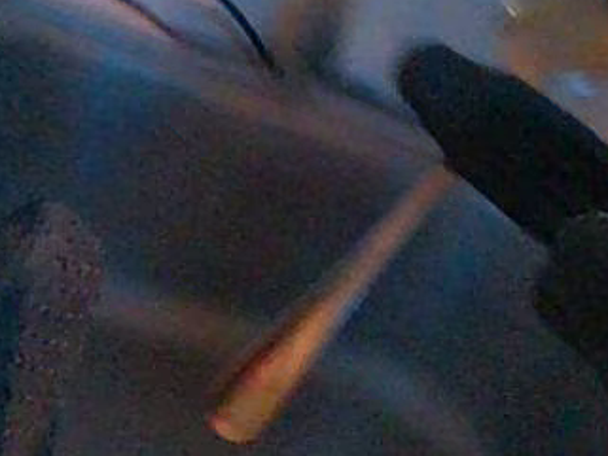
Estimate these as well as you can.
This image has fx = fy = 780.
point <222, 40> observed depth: 53 centimeters.
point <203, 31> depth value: 52 centimeters.
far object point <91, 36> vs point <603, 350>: Point <91, 36>.
